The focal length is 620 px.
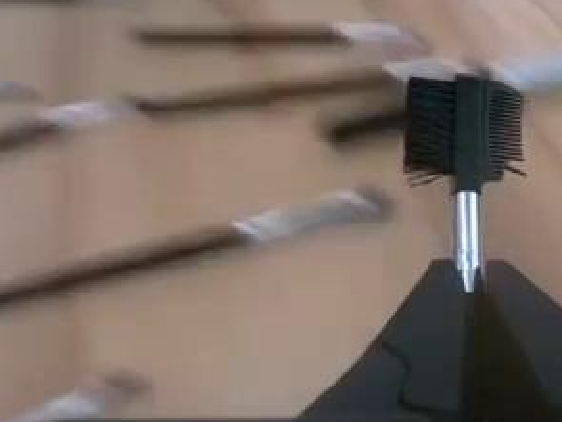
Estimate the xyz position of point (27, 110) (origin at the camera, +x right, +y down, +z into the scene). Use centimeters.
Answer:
(-10.7, -4.4, 29.6)

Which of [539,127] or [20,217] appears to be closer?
[539,127]

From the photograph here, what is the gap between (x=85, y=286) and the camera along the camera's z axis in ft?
0.705

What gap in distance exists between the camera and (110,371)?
0.191 meters

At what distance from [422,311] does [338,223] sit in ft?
0.406

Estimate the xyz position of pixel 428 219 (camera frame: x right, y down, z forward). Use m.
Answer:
(0.048, 0.003, 0.196)

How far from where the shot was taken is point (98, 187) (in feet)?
0.812

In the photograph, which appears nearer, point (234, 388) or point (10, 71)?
point (234, 388)

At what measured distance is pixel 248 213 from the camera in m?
0.218

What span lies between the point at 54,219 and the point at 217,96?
3.10 inches

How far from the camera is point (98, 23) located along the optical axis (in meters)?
0.337

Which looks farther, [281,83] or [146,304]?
[281,83]

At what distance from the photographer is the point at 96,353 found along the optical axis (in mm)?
195

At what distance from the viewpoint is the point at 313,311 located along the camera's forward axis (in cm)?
18.5

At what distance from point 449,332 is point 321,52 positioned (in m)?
0.218

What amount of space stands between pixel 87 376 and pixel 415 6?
0.677 feet

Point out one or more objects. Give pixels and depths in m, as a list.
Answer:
- small comb-tipped brush (459,140): 0.108 m

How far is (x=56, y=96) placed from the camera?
298 millimetres
